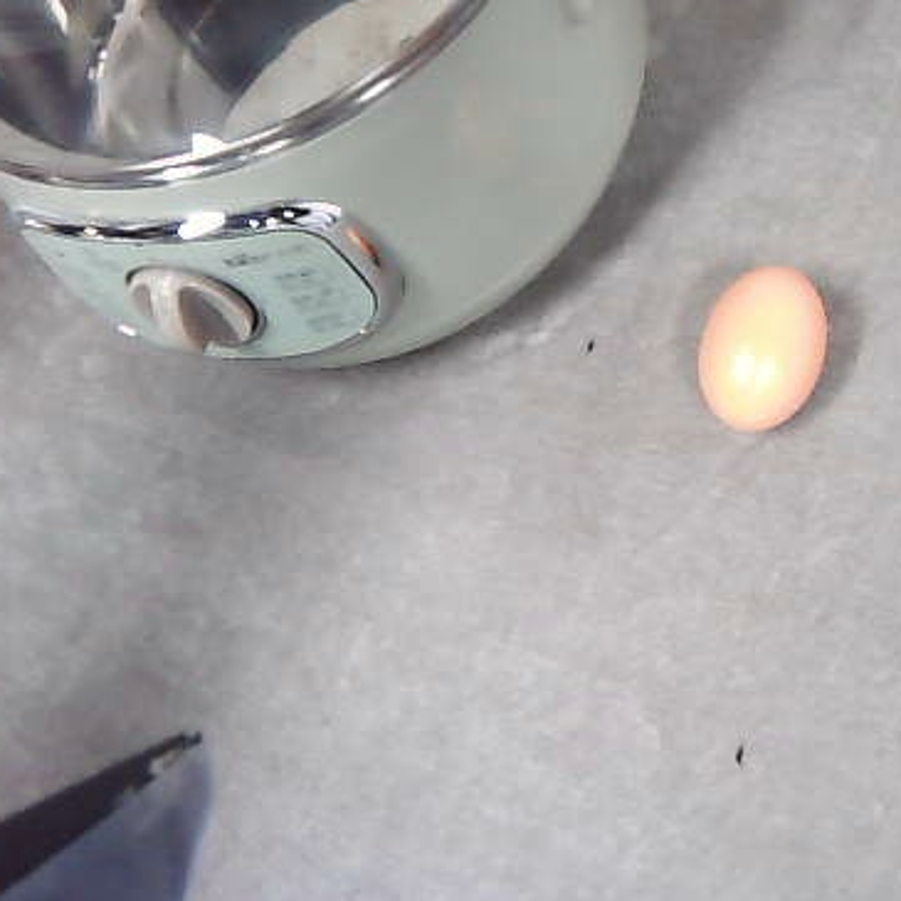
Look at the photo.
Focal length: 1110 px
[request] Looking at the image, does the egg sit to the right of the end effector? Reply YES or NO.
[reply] YES
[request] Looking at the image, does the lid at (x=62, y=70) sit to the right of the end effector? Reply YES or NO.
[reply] NO
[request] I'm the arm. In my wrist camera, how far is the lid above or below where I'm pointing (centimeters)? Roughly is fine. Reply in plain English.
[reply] It's 9 cm up.
